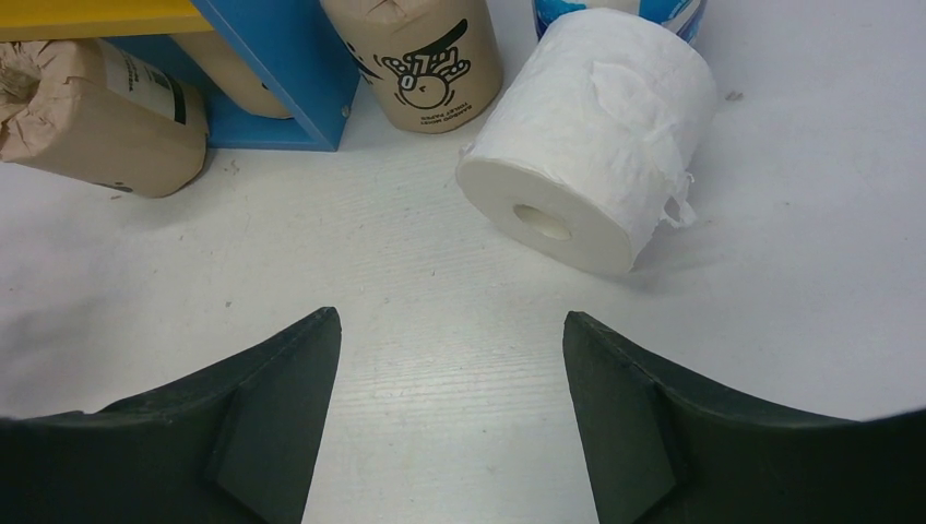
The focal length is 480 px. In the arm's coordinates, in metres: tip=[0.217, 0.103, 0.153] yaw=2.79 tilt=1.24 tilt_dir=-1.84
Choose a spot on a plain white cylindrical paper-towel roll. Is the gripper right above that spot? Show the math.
Plain white cylindrical paper-towel roll: at (573, 163)
Going straight down, the gripper lands at: (514, 376)
Offset right in the picture ≈ 0.044 m
Offset up in the picture ≈ 0.081 m
Picture right, in the arm's axes = (cos(yaw), sin(yaw)) = (cos(2.79), sin(2.79)) = (-0.939, 0.344)
Picture up, in the arm's axes = (-sin(yaw), cos(yaw)) = (-0.344, -0.939)
Move = offset right · picture right + offset up · picture up = 0.044 · (-0.939, 0.344) + 0.081 · (-0.344, -0.939) = (-0.069, -0.061) m
Goal = tip + move = (0.217, 0.103) + (-0.069, -0.061) = (0.148, 0.042) m
Distance to move = √((-0.069)² + (-0.061)²) = 0.092 m
Lined up (within 0.02 m)? 0.092 ≥ 0.02, so no
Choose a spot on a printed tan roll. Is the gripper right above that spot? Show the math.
Printed tan roll: at (104, 120)
Going straight down, the gripper lands at: (514, 376)
Offset right in the picture ≈ -0.272 m
Offset up in the picture ≈ 0.174 m
Picture right, in the arm's axes = (cos(yaw), sin(yaw)) = (cos(2.79), sin(2.79)) = (-0.939, 0.344)
Picture up, in the arm's axes = (-sin(yaw), cos(yaw)) = (-0.344, -0.939)
Move = offset right · picture right + offset up · picture up = -0.272 · (-0.939, 0.344) + 0.174 · (-0.344, -0.939) = (0.196, -0.257) m
Goal = tip + move = (0.217, 0.103) + (0.196, -0.257) = (0.413, -0.154) m
Distance to move = √(0.196² + (-0.257)²) = 0.323 m
Lined up (within 0.02 m)? 0.323 ≥ 0.02, so no
